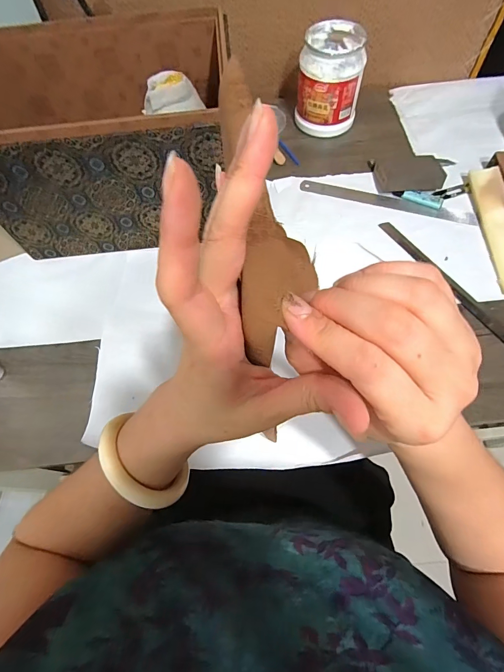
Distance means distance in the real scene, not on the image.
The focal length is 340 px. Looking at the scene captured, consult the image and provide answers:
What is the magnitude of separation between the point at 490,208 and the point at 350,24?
39.4cm

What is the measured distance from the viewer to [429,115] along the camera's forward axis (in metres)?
0.69

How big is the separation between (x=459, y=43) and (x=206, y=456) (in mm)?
895

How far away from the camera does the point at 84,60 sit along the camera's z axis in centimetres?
52.7

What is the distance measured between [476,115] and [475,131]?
0.05m

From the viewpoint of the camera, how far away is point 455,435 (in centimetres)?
23.2

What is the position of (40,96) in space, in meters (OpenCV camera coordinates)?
(-0.346, -0.393, 0.562)

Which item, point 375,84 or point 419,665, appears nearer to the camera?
point 419,665

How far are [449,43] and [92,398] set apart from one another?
92.2 centimetres

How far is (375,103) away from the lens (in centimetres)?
70.6

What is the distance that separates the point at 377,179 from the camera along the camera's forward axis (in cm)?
60.7

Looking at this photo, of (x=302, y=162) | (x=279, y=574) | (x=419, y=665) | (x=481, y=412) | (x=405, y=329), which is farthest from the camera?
(x=302, y=162)

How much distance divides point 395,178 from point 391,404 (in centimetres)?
57.3

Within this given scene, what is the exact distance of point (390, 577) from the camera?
23.3 centimetres

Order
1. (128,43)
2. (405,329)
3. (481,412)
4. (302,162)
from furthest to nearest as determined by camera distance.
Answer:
(302,162) → (128,43) → (481,412) → (405,329)

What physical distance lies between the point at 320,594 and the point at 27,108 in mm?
762

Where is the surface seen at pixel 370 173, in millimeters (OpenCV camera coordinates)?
(213, -293, 617)

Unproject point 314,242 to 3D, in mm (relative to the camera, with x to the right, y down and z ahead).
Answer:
(98, -146, 535)

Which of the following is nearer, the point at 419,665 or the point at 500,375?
the point at 419,665

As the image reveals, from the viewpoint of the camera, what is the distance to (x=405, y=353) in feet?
0.44

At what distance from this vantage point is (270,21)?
65.7 centimetres

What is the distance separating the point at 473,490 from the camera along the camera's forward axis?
0.24 meters
